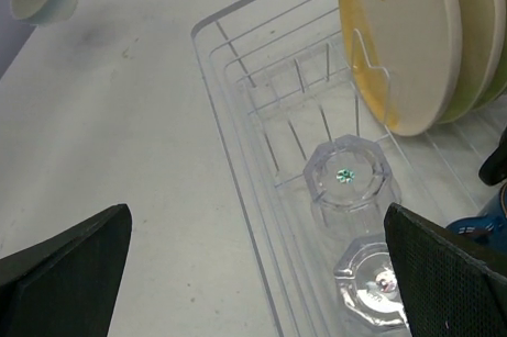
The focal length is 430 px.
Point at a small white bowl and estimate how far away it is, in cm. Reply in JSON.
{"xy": [41, 1], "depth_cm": 65.8}
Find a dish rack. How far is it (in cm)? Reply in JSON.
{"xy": [269, 51], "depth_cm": 60.1}
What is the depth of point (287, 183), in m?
0.477
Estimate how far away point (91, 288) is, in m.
0.114
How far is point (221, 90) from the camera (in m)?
0.576
